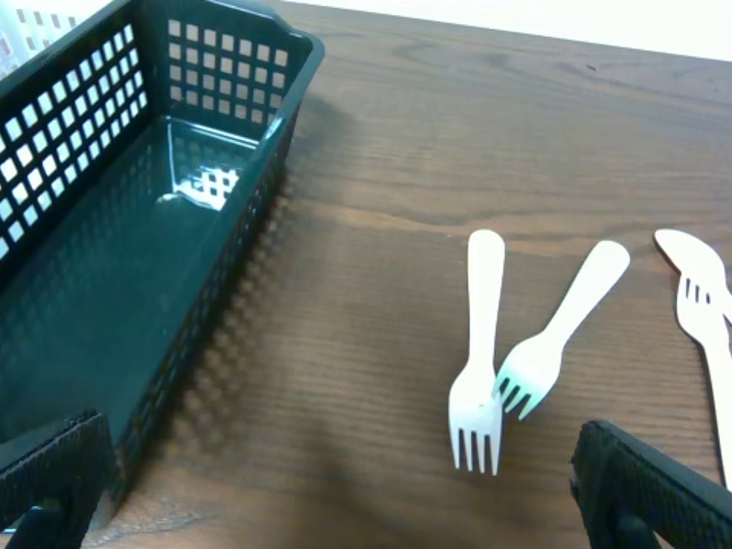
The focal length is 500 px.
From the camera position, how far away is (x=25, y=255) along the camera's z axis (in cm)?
26.0

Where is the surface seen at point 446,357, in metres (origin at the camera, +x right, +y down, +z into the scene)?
(0.042, 0.044, 0.265)

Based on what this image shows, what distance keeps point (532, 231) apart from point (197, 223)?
219 millimetres

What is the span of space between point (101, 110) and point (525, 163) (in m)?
0.301

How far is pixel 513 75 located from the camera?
0.482 meters

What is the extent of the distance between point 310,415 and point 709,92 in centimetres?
51.7

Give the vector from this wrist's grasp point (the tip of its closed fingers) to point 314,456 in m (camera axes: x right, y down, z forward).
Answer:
(-0.018, 0.048, 0.127)

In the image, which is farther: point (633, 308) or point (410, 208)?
point (410, 208)

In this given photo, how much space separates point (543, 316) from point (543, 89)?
274 mm

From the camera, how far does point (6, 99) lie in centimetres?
21.7

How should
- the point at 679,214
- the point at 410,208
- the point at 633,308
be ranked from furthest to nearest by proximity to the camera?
the point at 679,214, the point at 410,208, the point at 633,308

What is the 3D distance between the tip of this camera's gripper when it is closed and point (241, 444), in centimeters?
14.3

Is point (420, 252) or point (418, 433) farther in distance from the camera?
point (420, 252)

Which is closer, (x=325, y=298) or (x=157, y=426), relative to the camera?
(x=157, y=426)

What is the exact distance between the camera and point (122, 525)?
0.634 feet

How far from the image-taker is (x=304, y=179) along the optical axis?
347 millimetres

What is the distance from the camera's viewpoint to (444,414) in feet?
0.798

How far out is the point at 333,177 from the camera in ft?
1.153

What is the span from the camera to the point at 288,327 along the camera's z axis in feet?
0.870

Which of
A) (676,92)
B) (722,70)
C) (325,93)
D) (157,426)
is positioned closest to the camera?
(157,426)

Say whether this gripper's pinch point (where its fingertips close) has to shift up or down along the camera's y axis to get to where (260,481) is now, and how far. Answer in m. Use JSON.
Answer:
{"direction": "down", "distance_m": 0.055}

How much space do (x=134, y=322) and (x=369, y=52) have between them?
357mm

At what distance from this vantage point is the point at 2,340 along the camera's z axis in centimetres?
23.4

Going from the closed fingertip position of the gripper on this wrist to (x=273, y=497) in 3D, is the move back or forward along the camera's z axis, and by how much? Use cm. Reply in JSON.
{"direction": "forward", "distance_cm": 11.4}

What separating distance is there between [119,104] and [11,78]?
0.280 ft

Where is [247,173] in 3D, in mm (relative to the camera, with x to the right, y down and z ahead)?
(-56, -48, 232)

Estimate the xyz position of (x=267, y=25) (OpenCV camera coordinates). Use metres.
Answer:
(-0.061, -0.153, 0.299)
